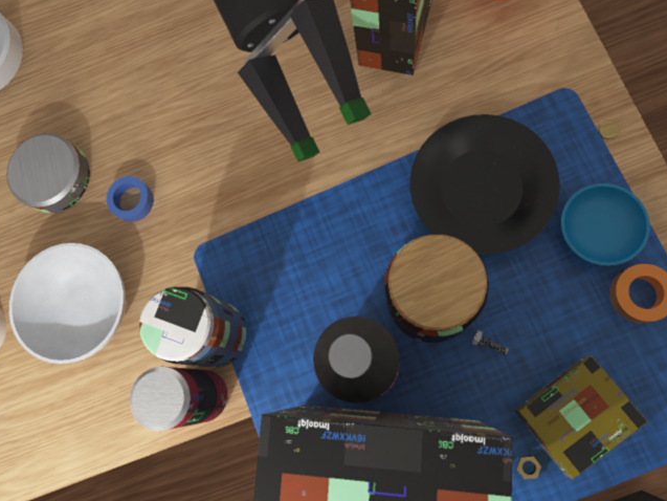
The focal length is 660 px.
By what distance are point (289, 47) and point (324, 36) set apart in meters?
0.268

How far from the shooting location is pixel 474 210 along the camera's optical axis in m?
0.683

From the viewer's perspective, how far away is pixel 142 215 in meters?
0.715

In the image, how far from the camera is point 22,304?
68.4cm

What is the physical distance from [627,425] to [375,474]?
0.941 feet

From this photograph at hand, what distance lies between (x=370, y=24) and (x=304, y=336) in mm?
317

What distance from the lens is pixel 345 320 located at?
1.732ft

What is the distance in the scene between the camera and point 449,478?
0.439 m

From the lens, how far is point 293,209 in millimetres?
706

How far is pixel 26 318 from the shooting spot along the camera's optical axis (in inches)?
26.95

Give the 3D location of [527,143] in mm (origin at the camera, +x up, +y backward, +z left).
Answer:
(109, -679, -197)

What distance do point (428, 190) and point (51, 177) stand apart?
1.331ft

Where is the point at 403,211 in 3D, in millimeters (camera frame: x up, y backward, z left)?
(41, -694, -73)

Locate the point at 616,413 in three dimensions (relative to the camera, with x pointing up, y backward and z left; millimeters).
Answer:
(-148, -608, -256)

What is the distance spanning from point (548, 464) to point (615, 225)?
0.794ft

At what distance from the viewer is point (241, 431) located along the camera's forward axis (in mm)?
1323

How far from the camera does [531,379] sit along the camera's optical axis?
64.9 cm
